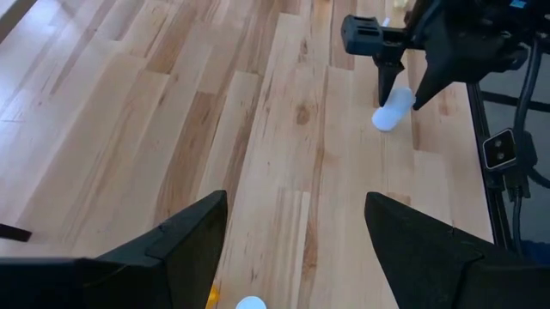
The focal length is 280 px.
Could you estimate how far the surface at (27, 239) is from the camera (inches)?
around 11.4 inches
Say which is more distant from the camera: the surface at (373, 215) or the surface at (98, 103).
the surface at (98, 103)
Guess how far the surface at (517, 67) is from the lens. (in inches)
around 9.4 inches
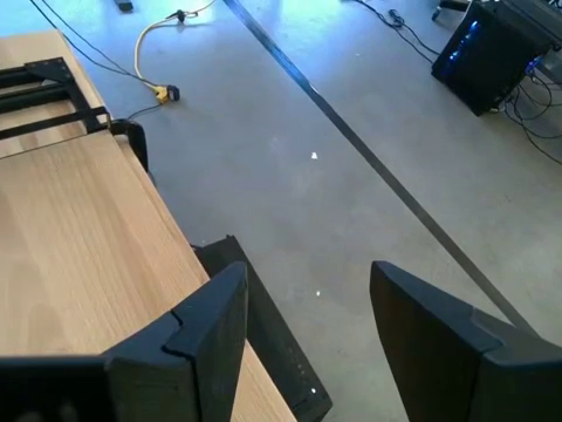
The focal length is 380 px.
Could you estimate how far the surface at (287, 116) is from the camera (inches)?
around 79.8 inches
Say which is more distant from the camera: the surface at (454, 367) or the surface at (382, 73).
the surface at (382, 73)
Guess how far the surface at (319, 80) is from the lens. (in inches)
around 89.1 inches
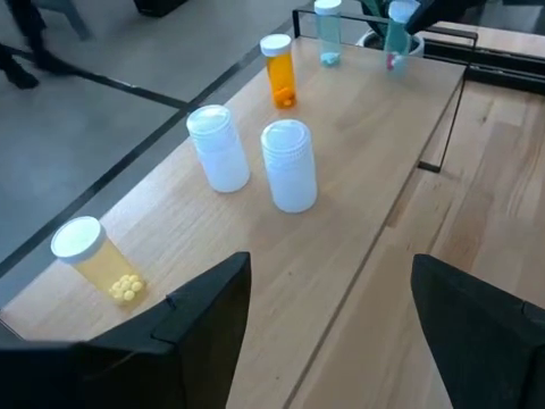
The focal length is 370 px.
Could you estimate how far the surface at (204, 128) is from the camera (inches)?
around 10.1 inches
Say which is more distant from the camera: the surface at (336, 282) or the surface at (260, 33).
the surface at (260, 33)
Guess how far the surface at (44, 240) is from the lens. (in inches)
around 67.5 inches
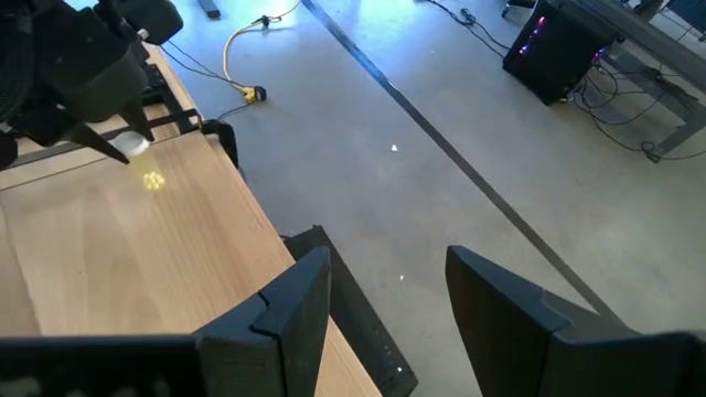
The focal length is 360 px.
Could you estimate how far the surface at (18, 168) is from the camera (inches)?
around 14.0 inches
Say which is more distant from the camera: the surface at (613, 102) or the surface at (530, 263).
the surface at (613, 102)
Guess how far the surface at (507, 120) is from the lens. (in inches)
around 89.0 inches
